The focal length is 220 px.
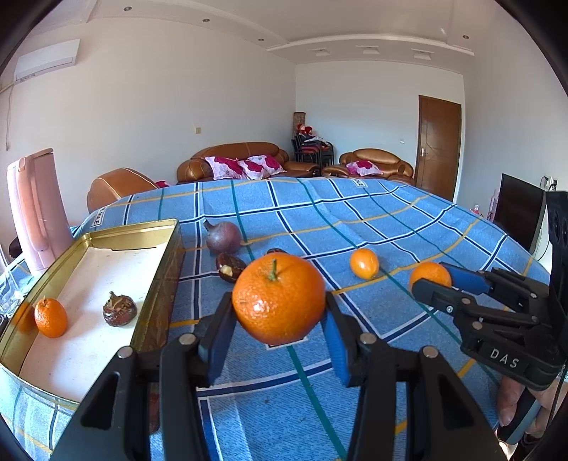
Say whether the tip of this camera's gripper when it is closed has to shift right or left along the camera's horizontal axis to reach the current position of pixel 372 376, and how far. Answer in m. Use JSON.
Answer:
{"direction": "right", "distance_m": 0.031}

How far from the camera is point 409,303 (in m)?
0.206

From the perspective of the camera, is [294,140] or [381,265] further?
[294,140]

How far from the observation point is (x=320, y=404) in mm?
120

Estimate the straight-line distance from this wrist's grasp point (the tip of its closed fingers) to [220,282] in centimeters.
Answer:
13.8

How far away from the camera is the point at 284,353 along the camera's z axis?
163mm

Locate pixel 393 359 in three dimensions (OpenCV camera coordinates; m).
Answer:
(0.042, 0.042, 0.062)

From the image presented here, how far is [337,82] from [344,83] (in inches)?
6.00

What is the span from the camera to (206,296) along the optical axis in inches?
8.95

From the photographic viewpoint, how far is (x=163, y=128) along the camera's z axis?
2118mm

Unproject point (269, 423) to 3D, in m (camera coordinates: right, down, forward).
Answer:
(-0.005, 0.121, 0.107)

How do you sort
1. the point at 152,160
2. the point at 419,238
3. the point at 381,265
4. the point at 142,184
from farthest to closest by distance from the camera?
1. the point at 152,160
2. the point at 142,184
3. the point at 419,238
4. the point at 381,265

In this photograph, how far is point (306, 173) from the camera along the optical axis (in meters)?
3.193

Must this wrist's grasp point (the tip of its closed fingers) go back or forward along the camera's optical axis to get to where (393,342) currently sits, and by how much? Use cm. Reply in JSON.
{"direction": "forward", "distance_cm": 3.2}

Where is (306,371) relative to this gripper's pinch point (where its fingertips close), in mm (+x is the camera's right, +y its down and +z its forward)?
(23, 66, 17)

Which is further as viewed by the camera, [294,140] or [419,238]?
[294,140]

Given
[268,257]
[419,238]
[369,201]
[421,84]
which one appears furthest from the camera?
[421,84]

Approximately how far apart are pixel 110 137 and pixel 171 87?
3.313ft

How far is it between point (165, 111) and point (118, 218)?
8.283ft

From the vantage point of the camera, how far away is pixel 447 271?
0.141 m

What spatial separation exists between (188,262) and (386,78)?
4654 millimetres

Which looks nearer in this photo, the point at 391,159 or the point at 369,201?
the point at 369,201

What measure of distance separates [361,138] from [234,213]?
4.162m

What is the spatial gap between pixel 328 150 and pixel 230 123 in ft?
6.378

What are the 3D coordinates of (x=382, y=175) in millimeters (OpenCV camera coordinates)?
(1674, -1072, 3080)

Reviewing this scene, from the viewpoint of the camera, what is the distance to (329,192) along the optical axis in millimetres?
468

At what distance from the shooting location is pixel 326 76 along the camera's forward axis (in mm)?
3441
